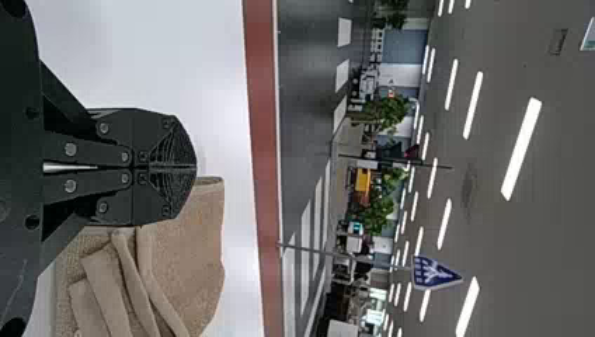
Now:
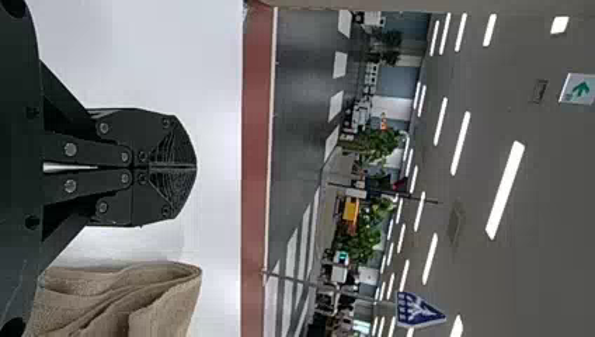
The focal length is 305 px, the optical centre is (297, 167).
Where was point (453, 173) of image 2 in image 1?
[467, 136]
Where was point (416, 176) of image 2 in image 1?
[427, 143]
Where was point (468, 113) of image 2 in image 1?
[480, 73]
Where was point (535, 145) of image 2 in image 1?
[553, 100]
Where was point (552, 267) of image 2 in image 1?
[571, 223]
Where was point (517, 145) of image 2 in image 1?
[533, 102]
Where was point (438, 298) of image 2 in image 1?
[453, 262]
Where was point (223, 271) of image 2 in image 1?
[240, 229]
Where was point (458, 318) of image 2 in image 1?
[474, 279]
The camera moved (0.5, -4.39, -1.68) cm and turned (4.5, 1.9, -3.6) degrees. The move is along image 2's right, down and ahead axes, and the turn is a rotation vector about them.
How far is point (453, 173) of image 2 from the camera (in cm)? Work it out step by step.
Same point in image 1: (467, 136)
Lens distortion: small
Corrected for the turn = (467, 136) rotated by (-4.5, -1.9, 3.6) degrees = (454, 171)
Parallax in y = 171 − 173 = -2 px, too small to triangulate
Depth by eye ≈ 608.5 cm
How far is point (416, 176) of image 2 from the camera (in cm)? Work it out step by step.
Same point in image 1: (427, 143)
Lens distortion: small
Corrected for the turn = (427, 143) rotated by (-4.5, -1.9, 3.6) degrees = (415, 175)
Parallax in x = 415 − 416 = -1 px, too small to triangulate
Depth by eye ≈ 1048.3 cm
